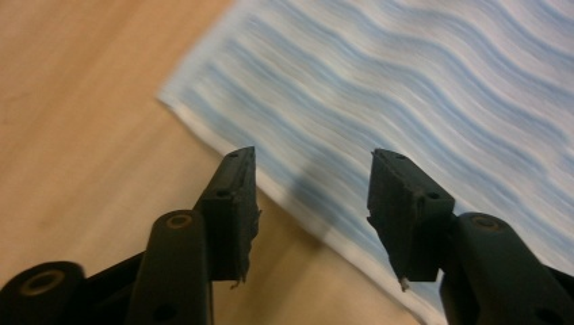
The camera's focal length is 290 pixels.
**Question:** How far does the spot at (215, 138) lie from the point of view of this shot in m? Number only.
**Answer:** 0.160

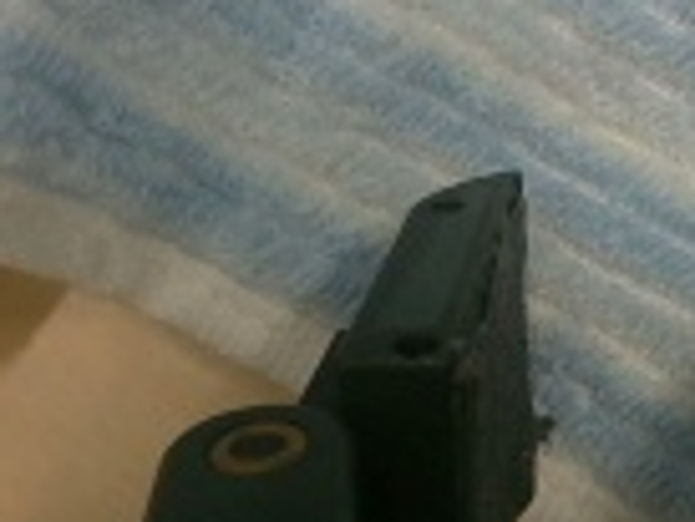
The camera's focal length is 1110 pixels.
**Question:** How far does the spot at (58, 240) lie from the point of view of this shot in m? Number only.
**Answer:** 0.130

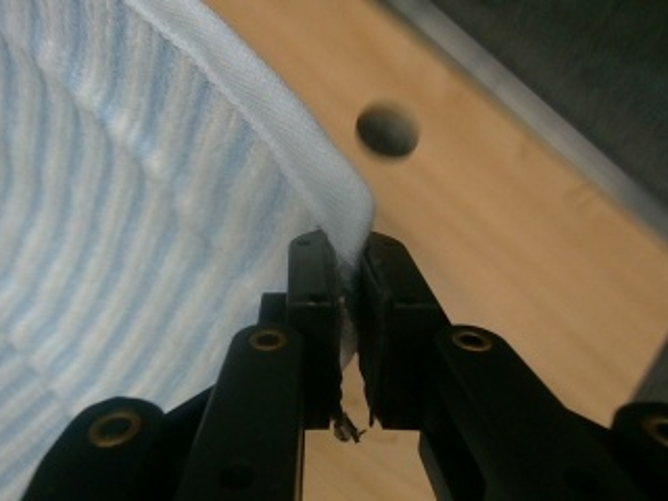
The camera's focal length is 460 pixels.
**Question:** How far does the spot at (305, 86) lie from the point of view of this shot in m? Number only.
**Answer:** 0.345

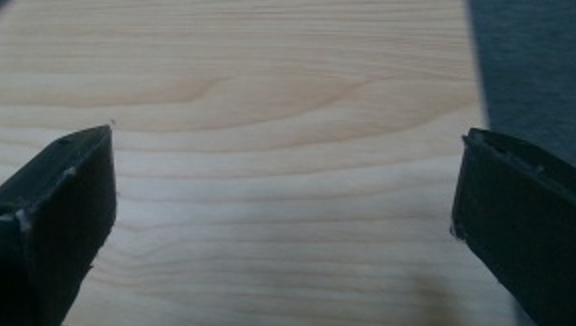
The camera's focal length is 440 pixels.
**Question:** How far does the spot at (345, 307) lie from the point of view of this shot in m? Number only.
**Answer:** 0.117

